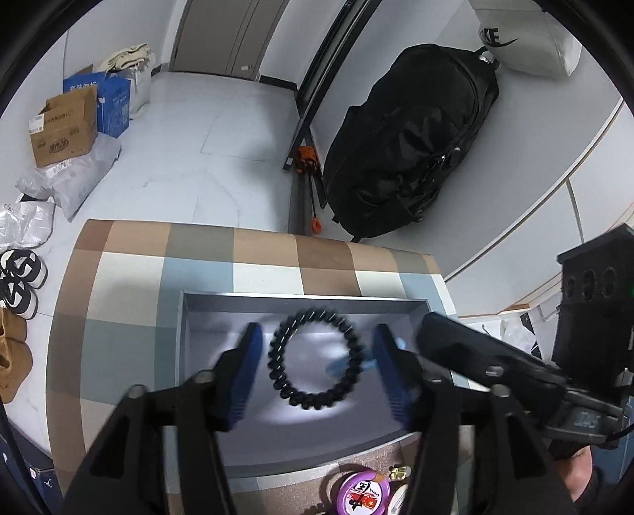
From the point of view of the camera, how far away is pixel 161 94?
1.063 metres

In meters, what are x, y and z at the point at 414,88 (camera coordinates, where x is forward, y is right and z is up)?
(0.306, 0.166, 0.309)

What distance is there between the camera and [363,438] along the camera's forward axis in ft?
0.513

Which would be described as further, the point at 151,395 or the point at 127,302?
the point at 127,302

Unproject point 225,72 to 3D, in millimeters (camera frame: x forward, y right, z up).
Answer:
(1541, -823, 1779)

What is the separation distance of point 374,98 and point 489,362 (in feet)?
1.639

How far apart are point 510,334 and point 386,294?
1350 millimetres

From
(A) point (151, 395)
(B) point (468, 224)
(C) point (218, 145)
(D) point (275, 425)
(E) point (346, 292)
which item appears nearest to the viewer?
(A) point (151, 395)

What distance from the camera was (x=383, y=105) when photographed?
0.371m

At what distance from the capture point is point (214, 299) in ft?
0.413

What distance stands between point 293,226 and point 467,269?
1.927ft

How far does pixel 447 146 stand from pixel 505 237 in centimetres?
18.9

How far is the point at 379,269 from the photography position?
0.277 meters

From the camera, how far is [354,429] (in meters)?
0.160

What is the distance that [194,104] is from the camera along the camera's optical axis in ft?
3.648

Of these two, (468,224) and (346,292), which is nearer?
(346,292)

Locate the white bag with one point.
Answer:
(527, 38)

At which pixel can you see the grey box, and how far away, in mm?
(300, 298), 143 mm

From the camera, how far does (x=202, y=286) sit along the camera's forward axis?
0.602 feet
